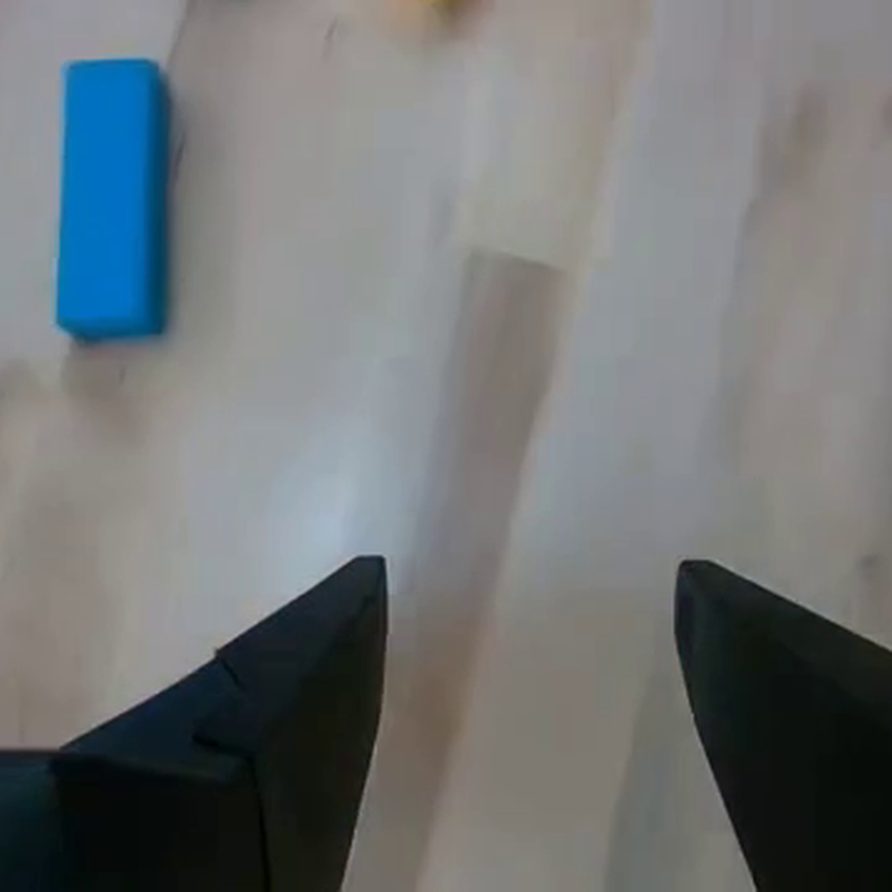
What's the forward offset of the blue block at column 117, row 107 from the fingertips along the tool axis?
approx. 13.9 cm

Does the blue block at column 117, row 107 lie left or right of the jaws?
left

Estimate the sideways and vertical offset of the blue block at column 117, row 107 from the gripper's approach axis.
10.5 cm left, then 7.0 cm up

